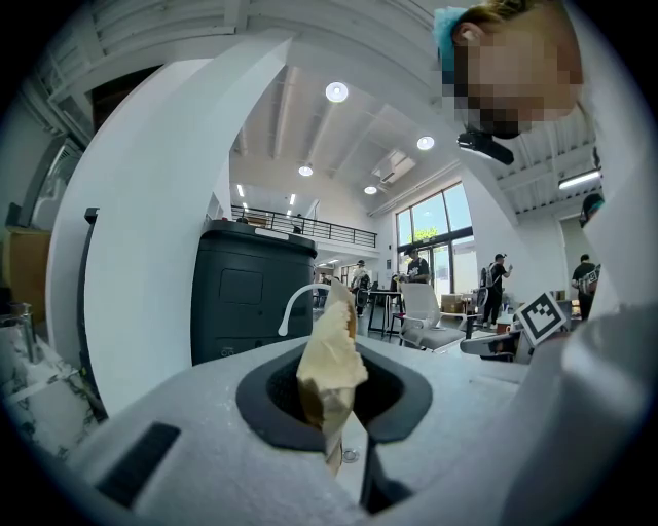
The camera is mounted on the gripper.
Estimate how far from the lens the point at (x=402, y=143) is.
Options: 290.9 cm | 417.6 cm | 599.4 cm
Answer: 417.6 cm
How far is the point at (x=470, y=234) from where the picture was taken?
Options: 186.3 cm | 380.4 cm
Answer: 380.4 cm
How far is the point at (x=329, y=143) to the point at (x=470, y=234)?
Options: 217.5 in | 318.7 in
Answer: 217.5 in
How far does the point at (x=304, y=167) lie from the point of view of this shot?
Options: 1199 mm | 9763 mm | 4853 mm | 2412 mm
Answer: 4853 mm
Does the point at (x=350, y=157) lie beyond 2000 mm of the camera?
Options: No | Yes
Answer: Yes
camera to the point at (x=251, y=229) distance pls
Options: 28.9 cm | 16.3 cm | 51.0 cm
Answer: 51.0 cm
